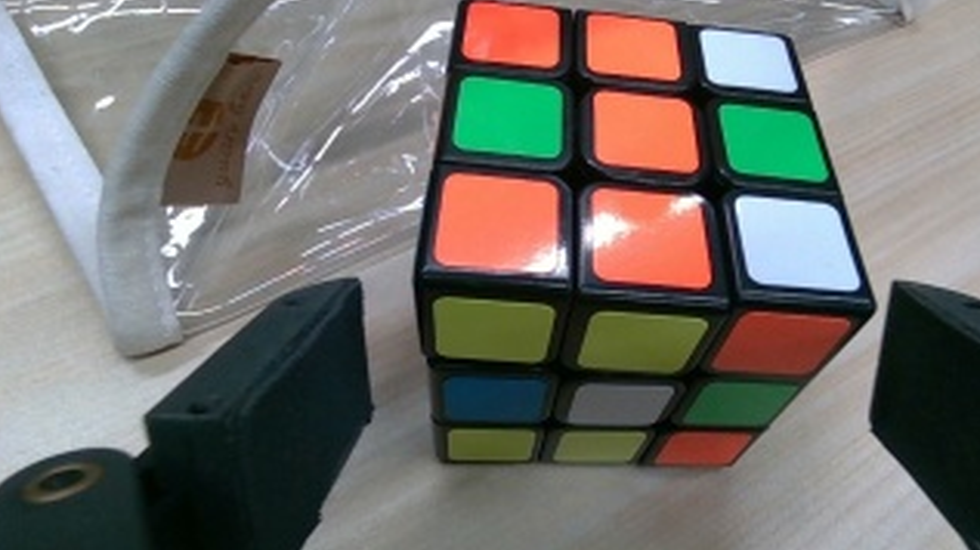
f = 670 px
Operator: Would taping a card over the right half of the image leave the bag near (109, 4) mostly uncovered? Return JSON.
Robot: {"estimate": "yes"}
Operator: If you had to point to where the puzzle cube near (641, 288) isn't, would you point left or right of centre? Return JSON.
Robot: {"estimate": "left"}
